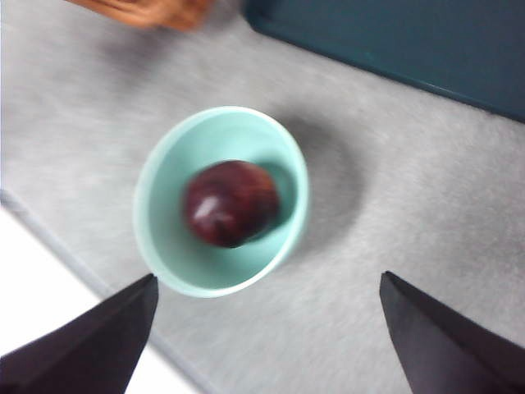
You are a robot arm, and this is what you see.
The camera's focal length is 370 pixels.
Gust hitting the brown wicker basket at (177, 14) on its centre-facing side: would it move right or left in the photo?
left
A puck slides from the dark teal tray at (456, 49) horizontally toward the left border of the image. Will it go over the image's central vertical line?
yes
